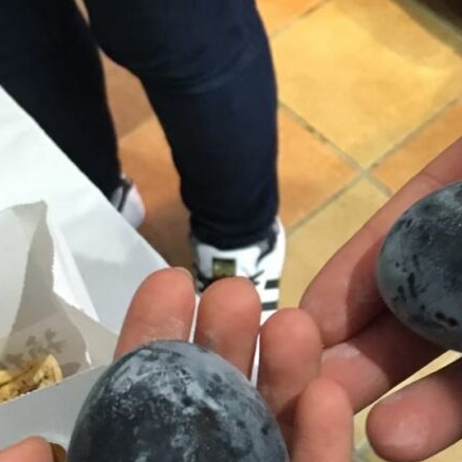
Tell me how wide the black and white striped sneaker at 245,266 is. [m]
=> 0.12 meters
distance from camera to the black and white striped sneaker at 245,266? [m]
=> 2.05 meters
